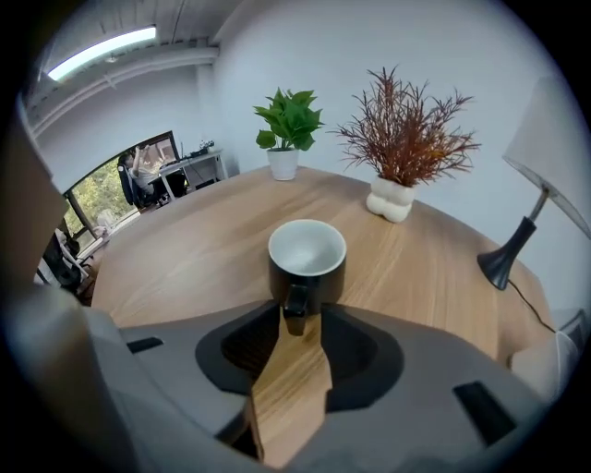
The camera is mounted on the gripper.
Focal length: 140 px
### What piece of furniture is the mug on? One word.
Table

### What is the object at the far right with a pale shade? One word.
Lamp

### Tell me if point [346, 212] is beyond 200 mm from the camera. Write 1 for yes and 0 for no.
1

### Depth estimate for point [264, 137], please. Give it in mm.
approx. 364 mm

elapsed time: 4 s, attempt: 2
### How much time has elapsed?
The elapsed time is 4 s.

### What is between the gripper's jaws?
The handle of a black mug with a white inside is between the gripper's jaws.

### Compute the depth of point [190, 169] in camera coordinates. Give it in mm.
approx. 2313 mm

